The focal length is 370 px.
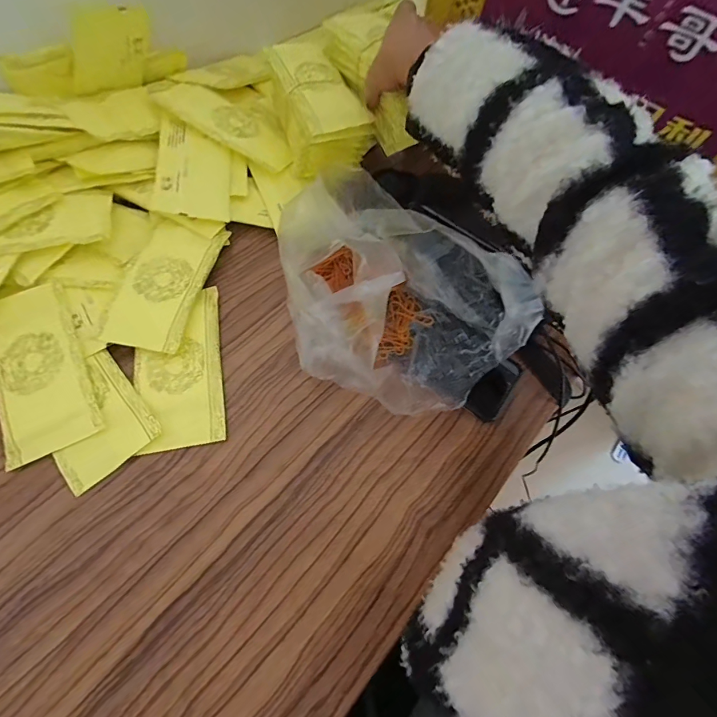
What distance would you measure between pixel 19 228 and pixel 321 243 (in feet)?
1.092

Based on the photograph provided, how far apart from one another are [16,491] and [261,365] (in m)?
0.230

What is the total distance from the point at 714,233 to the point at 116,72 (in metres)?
0.616

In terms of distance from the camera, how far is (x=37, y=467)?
0.330m

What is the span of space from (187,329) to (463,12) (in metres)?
0.469

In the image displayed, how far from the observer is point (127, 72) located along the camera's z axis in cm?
46.3

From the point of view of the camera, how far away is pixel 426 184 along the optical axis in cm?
44.9

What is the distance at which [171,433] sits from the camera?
34.8cm

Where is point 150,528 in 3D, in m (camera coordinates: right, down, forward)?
(-0.177, 0.144, 0.315)

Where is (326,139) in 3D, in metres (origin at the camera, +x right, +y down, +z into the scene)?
(-0.037, -0.254, 0.430)

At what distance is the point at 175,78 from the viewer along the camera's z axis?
1.769 feet

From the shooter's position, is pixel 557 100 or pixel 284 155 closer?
pixel 557 100

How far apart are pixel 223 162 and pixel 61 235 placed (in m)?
0.200

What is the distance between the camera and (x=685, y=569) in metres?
0.131

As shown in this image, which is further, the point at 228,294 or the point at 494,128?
the point at 228,294

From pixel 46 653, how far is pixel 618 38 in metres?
0.709

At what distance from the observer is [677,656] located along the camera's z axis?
0.124m

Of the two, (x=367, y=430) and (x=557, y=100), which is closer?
(x=557, y=100)

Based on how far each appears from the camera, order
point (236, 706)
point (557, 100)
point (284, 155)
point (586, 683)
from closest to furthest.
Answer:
1. point (586, 683)
2. point (557, 100)
3. point (236, 706)
4. point (284, 155)

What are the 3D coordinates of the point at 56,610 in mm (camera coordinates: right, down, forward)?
(-234, 196, 288)

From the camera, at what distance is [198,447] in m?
0.347

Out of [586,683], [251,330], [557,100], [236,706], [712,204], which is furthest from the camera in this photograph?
[251,330]

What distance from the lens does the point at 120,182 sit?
0.437m
